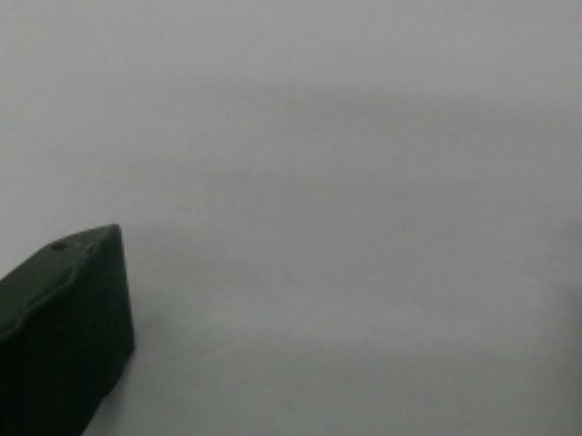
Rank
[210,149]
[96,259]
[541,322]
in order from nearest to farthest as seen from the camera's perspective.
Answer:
[96,259], [541,322], [210,149]

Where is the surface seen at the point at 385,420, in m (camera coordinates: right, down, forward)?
(0.017, 0.036, 0.094)

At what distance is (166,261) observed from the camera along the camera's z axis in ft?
0.361

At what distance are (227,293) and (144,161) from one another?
0.038m

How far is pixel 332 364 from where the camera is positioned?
0.325 ft

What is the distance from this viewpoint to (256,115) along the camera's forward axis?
0.127 m

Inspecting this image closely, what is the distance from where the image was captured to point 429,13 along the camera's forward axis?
14.0 cm

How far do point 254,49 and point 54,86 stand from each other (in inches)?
1.96

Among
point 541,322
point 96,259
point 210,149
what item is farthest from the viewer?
point 210,149

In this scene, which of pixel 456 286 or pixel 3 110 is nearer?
pixel 456 286

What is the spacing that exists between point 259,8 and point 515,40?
0.068m

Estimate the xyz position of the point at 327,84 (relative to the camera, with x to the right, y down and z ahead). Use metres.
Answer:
(0.009, -0.033, 0.130)

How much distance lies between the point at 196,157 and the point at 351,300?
0.158 ft

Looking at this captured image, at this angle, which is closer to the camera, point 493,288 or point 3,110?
point 493,288

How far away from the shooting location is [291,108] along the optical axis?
12.7 cm

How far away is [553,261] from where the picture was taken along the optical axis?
0.348ft

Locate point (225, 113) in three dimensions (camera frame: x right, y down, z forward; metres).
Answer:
(-0.015, -0.025, 0.127)

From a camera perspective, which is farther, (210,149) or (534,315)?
(210,149)

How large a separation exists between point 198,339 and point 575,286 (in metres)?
0.076

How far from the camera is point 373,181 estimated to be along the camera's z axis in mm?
117

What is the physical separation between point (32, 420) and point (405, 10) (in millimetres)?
127

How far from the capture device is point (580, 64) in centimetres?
13.0

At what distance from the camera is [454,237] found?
0.110m
